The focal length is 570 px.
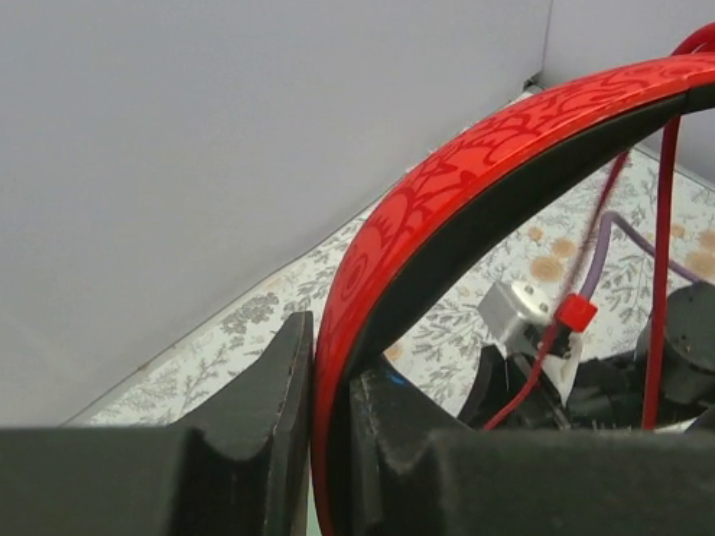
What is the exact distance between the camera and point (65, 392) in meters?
0.665

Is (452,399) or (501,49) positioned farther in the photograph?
(501,49)

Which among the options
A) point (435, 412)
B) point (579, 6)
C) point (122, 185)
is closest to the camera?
point (435, 412)

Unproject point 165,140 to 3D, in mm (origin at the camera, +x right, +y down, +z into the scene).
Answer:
(-191, -126, 553)

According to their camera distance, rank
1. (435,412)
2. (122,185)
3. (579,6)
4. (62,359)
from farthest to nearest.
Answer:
1. (579,6)
2. (62,359)
3. (122,185)
4. (435,412)

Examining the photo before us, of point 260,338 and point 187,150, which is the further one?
point 260,338

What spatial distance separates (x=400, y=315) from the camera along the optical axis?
0.347 feet

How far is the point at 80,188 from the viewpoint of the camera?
524mm

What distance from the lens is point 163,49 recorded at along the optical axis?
1.628 ft

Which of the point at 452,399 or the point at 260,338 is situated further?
the point at 260,338

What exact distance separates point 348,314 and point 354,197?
0.709 m

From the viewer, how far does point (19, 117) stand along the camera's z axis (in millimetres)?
449

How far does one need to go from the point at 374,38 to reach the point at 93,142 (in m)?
0.336

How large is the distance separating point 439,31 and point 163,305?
487 mm

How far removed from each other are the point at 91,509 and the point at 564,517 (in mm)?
26

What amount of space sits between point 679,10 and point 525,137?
76.2 cm

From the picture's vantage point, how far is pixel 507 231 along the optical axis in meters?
0.106

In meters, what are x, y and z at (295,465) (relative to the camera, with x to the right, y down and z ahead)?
(-0.010, 0.032, 0.092)

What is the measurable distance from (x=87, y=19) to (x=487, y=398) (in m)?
0.423

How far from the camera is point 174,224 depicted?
0.622 m

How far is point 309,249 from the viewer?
785 millimetres

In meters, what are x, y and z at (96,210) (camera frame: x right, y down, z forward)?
(-0.259, -0.057, 0.548)

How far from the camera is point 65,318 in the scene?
0.601 metres
